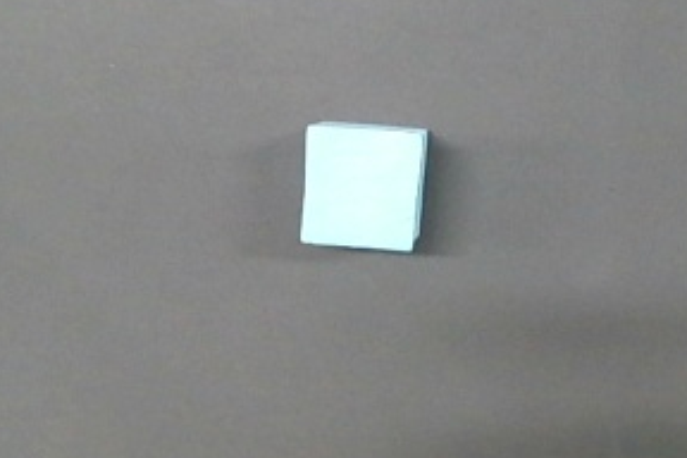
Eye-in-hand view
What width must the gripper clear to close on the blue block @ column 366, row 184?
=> 6.3 cm
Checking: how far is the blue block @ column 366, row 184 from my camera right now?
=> 46.0 cm
